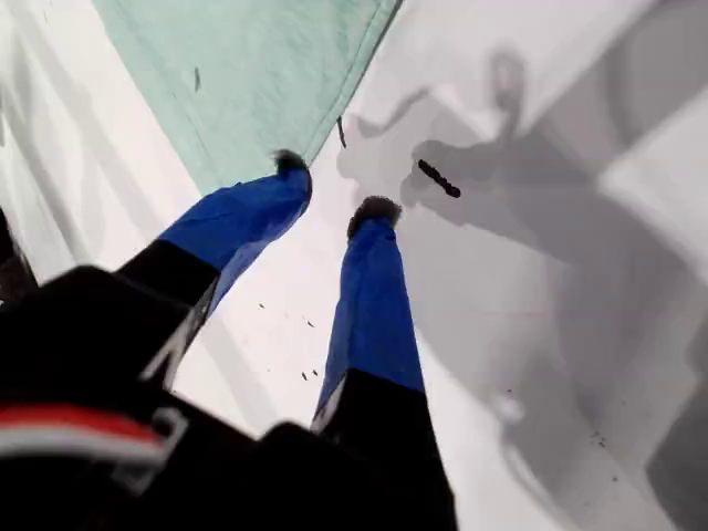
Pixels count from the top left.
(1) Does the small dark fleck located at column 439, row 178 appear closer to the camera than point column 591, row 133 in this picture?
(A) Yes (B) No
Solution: B
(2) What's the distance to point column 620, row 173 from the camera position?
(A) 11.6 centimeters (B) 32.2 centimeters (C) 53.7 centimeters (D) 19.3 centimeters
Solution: A
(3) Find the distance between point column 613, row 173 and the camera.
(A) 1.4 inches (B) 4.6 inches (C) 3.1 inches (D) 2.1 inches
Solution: B
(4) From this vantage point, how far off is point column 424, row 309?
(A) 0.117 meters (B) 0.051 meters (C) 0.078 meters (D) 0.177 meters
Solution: D
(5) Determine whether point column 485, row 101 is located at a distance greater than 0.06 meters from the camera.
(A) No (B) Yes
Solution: B
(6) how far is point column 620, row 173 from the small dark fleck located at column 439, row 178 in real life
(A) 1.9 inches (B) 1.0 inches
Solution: A
